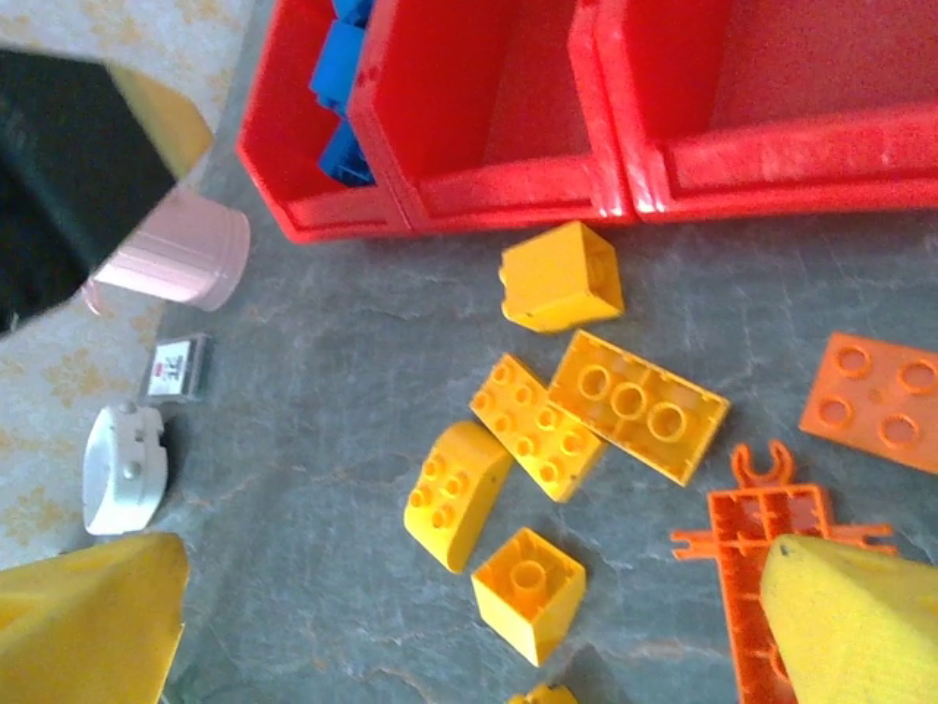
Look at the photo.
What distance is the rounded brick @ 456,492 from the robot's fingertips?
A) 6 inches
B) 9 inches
A)
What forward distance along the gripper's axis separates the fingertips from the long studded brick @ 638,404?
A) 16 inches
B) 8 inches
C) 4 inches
C)
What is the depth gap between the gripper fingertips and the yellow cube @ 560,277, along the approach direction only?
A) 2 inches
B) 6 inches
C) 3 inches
B)
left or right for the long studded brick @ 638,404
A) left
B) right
B)
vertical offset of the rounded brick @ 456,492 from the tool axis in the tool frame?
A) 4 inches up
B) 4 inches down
B)
